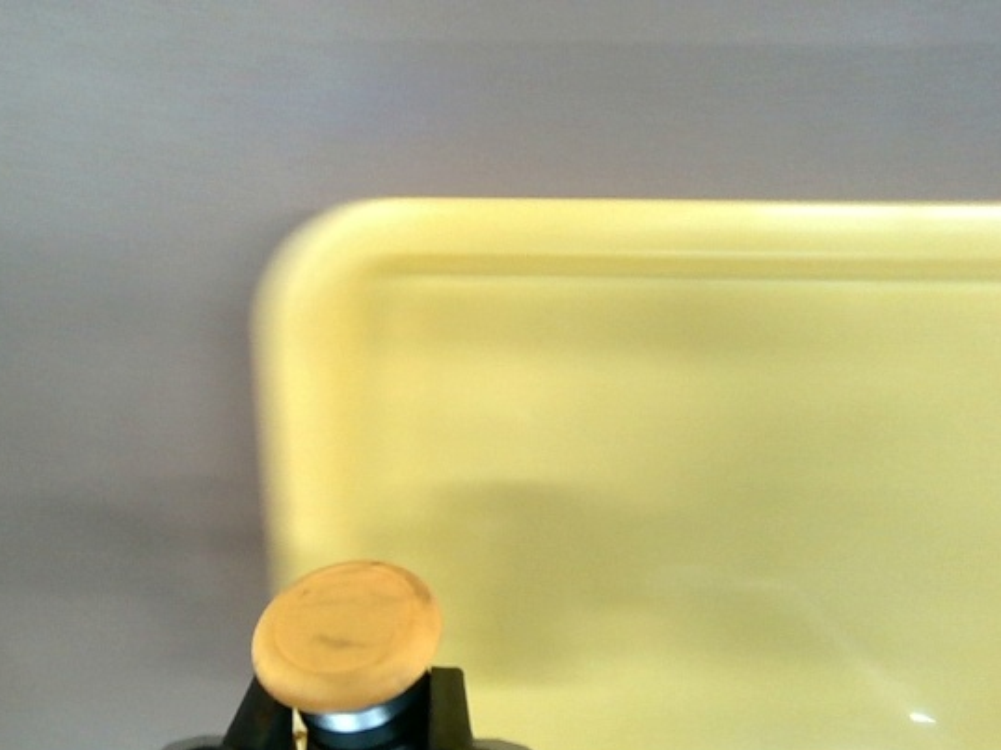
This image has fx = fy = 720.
<question>What's the yellow-orange cap at 347,637's width?</question>
<answer>~3.8 centimeters.</answer>
<question>Find the distance between the yellow-orange cap at 347,637 and the camera.</question>
<answer>~14.2 centimeters.</answer>
